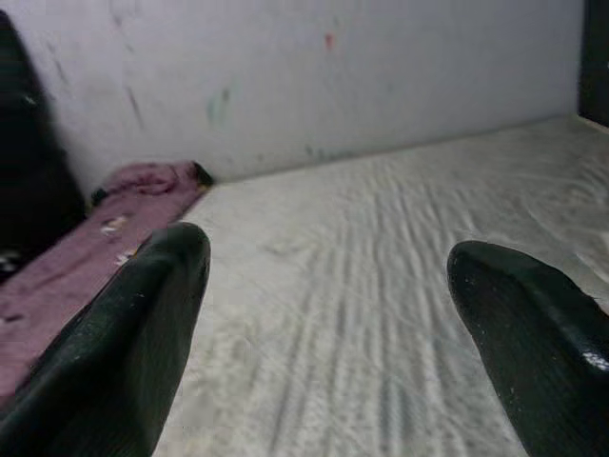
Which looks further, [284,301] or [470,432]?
[284,301]

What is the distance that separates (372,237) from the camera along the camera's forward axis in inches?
34.00

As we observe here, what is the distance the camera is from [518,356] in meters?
0.076

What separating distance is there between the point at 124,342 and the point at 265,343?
62.0 cm

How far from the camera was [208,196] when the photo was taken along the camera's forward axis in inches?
54.77

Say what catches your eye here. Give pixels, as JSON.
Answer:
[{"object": "white wall", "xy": [314, 77]}]

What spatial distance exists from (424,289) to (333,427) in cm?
29.0

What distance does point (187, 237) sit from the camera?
9.3 cm

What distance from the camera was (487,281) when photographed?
85 millimetres

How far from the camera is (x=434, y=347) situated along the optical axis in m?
0.557

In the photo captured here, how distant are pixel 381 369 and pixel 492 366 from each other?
1.626 ft

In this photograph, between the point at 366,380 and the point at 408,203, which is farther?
the point at 408,203

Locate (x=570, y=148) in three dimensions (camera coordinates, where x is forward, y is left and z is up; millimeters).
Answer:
(1000, -687, 205)

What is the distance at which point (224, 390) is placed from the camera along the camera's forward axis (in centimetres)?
58.5

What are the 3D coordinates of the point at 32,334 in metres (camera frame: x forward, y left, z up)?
(0.847, 0.598, -0.236)

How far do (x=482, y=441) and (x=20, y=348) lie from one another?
88.1cm

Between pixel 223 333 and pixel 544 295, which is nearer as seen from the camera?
pixel 544 295

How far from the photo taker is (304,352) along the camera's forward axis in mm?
611
